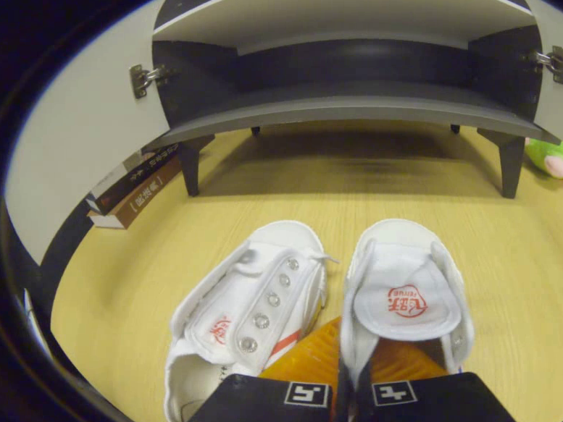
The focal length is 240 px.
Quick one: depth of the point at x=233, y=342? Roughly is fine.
0.10 meters from the camera.

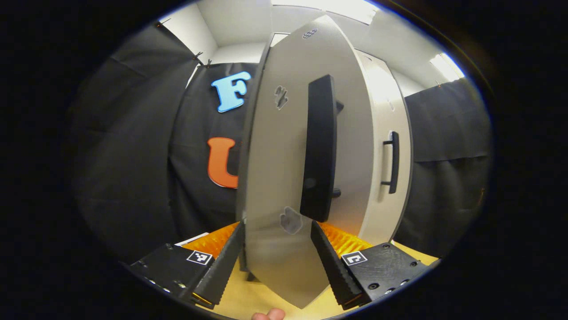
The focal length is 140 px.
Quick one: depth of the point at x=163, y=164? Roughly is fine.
0.59 meters from the camera.

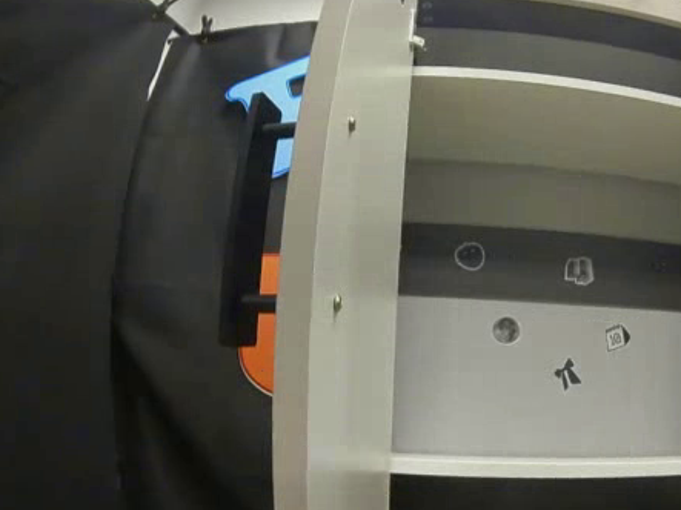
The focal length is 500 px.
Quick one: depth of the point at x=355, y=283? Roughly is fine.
0.27 meters from the camera.

